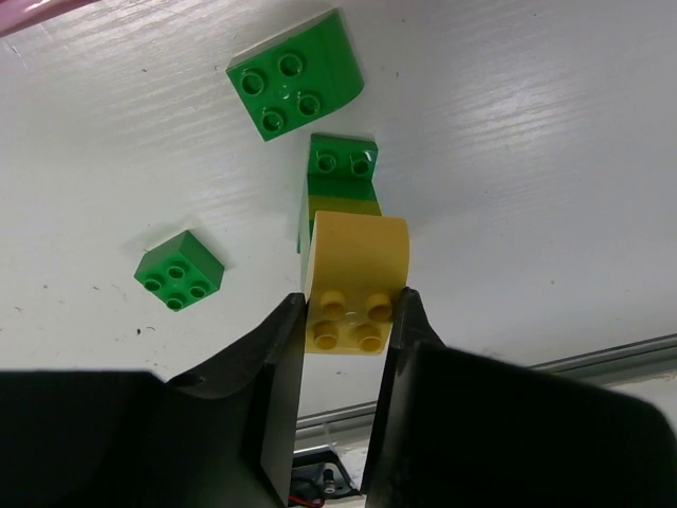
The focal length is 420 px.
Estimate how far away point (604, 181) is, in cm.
21.9
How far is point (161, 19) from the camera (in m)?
0.16
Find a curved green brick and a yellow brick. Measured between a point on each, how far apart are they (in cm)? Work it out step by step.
Curved green brick: pixel (302, 74), depth ≈ 15.8 cm
Yellow brick: pixel (358, 261), depth ≈ 13.9 cm
Gap in the image plane ≈ 7.4 cm
Depth gap = 15.8 - 13.9 = 1.9 cm
Total distance = sqrt(gap in the image plane^2 + depth gap^2) = sqrt(7.4^2 + 1.9^2) = 7.6 cm
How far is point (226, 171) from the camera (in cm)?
20.1
